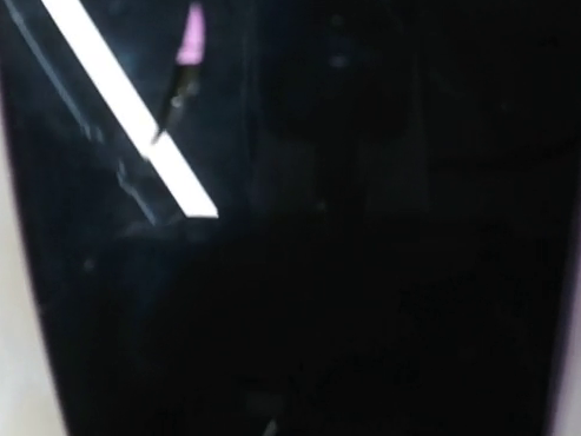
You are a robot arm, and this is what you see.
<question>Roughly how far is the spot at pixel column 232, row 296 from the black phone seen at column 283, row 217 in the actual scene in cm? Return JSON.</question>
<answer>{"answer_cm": 1.3}</answer>
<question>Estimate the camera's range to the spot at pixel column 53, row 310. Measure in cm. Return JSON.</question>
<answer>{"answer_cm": 8.4}</answer>
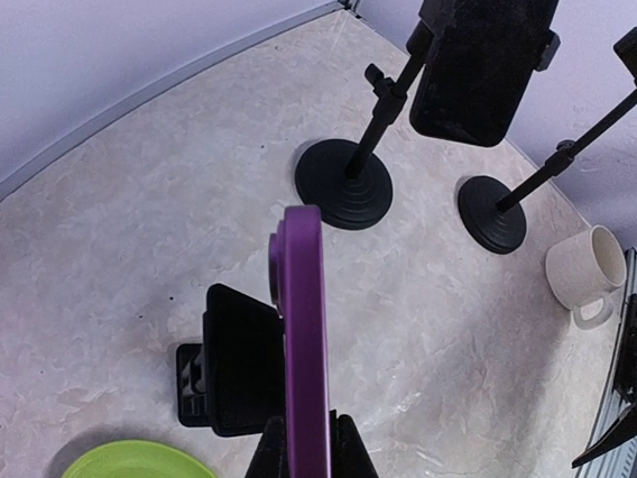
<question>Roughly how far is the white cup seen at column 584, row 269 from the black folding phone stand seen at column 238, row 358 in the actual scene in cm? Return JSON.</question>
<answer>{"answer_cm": 45.6}</answer>
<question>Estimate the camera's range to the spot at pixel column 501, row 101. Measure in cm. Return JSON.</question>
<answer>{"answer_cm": 21.5}</answer>
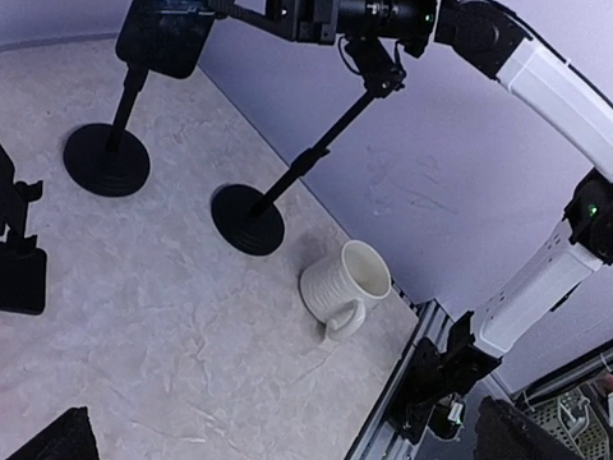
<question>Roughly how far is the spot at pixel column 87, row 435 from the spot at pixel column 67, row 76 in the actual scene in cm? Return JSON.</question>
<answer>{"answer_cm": 60.9}</answer>
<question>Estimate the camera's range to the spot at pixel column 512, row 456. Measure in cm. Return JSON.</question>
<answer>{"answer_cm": 8.0}</answer>
